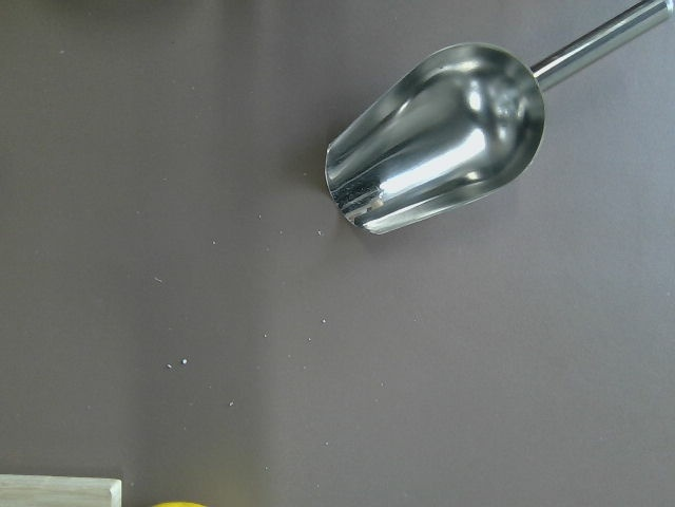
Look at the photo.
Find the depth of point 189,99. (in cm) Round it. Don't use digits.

thirty-five centimetres

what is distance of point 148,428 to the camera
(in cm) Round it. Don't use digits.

thirty-four centimetres

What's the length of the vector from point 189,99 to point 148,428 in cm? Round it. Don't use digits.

twenty-three centimetres

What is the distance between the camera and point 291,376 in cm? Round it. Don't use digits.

thirty-five centimetres

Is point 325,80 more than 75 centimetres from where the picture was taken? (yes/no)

no

